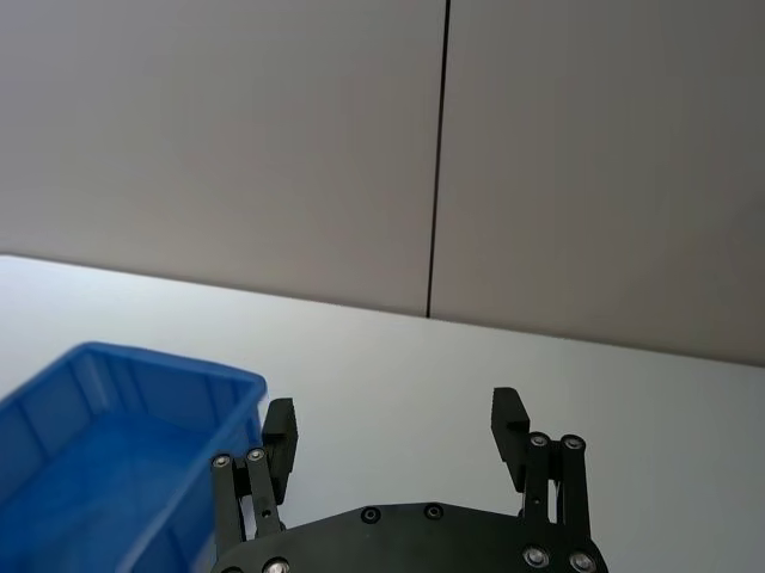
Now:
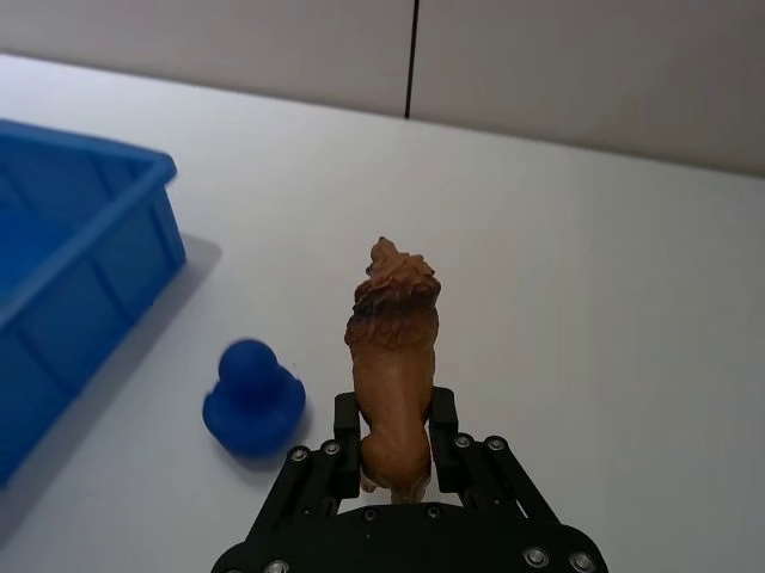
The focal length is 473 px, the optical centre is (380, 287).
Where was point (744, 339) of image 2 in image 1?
[718, 511]
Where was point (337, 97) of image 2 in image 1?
[371, 301]
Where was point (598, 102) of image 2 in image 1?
[577, 304]
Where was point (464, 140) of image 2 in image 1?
[474, 335]
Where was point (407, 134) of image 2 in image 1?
[427, 329]
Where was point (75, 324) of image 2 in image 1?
[198, 515]
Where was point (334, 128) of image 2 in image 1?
[370, 328]
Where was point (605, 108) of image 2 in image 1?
[583, 309]
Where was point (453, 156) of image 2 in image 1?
[467, 351]
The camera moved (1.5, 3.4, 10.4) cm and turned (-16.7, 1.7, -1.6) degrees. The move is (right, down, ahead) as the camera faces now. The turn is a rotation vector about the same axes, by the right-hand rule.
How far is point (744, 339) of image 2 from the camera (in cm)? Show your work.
In image 1: (718, 511)
Lens distortion: small
With the camera's turn undone = (718, 511) rotated by (16.7, -1.7, 1.6) degrees = (665, 364)
Shift in x = 665 - 744 = -79 px
Pixels from centre = 665 - 380 = 285 px
Depth = (focal length × move right - pixels from centre × move ahead) / shift = (473 × 1.5 - 285 × 10.4) / (-79) = (709.5 - 2964) / (-79) = -2254.5 / (-79) = 28.5 cm
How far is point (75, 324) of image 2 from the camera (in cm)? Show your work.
In image 1: (198, 515)
Lens distortion: small
With the camera's turn undone = (198, 515) rotated by (16.7, -1.7, 1.6) degrees = (194, 359)
Shift in x = 194 - 75 = 119 px
Pixels from centre = 194 - 380 = -186 px
Depth = (focal length × move right - pixels from centre × move ahead) / shift = (473 × 1.5 - (-186) × 10.4) / 119 = (709.5 - (-1934.4)) / 119 = 2643.9 / 119 = 22.2 cm
